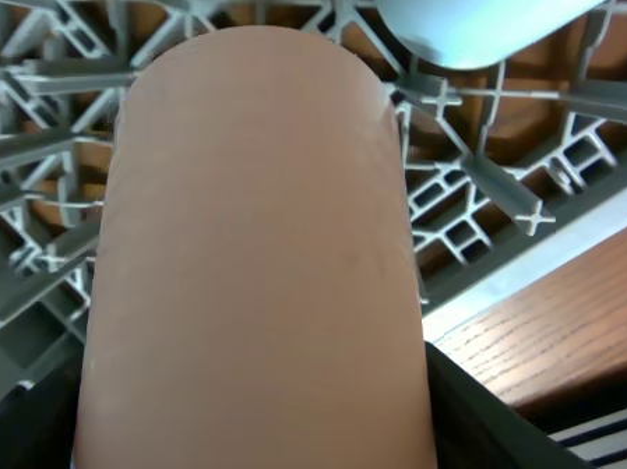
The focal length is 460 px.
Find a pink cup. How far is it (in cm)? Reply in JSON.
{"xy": [259, 247], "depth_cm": 7.0}
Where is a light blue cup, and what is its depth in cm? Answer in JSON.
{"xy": [489, 2], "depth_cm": 14.1}
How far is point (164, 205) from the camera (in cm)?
7.6
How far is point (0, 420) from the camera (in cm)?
6.7
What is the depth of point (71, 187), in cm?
27.1
